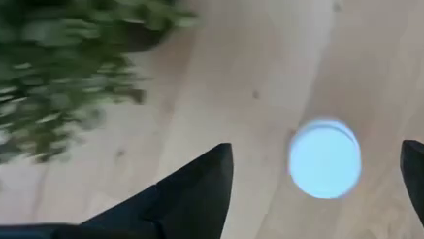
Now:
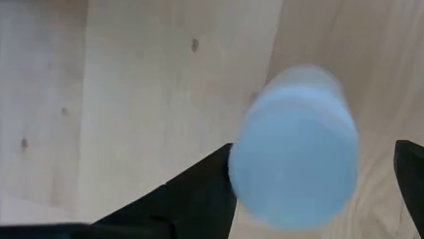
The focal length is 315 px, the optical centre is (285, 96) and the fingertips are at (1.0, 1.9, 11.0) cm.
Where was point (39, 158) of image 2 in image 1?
[129, 166]
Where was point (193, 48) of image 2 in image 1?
[254, 96]
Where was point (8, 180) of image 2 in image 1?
[101, 180]
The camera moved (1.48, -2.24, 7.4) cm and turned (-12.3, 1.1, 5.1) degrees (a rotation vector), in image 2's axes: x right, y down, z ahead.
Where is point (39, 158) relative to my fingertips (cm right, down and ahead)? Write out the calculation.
In image 1: (129, 166)
Lens distortion: small
Corrected for the turn = (129, 166) rotated by (12.3, -1.1, -5.1) degrees = (130, 111)
Disparity in x = 130 - 39 = 91 px
Pixels from centre = 130 - 285 = -155 px
Depth = (focal length * move right - pixels from centre * move ahead) / disparity = (315 * 1.48 - (-155) * 7.4) / 91 = (466.2 - (-1147)) / 91 = 1613.2 / 91 = 17.7 cm
Right of the camera ≈ -14.0 cm
Down from the camera ≈ 3.6 cm
Offset = (right, down, depth) - fingertips = (-14.0, 3.6, 17.7) - (1.0, 1.9, 11.0) = (-15.0, 1.7, 6.7) cm
Is that point where the fingertips would close? no
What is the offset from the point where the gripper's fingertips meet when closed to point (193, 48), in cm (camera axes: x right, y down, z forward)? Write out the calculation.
In image 1: (254, 96)
Lens distortion: small
Corrected for the turn = (254, 96) rotated by (12.3, -1.1, -5.1) degrees = (244, 30)
Disparity in x = 244 - 193 = 51 px
Pixels from centre = 244 - 285 = -41 px
Depth = (focal length * move right - pixels from centre * move ahead) / disparity = (315 * 1.48 - (-41) * 7.4) / 51 = (466.2 - (-303.4)) / 51 = 769.6 / 51 = 15.1 cm
Right of the camera = (x - centre x) * depth / focal length = (193 - 285) * 15.1 / 315 = -4.4 cm
Down from the camera = (y - centre y) * depth / focal length = (48 - 96) * 15.1 / 315 = -2.3 cm
Offset = (right, down, depth) - fingertips = (-4.4, -2.3, 15.1) - (1.0, 1.9, 11.0) = (-5.4, -4.2, 4.1) cm
Is that point where the fingertips would close? no
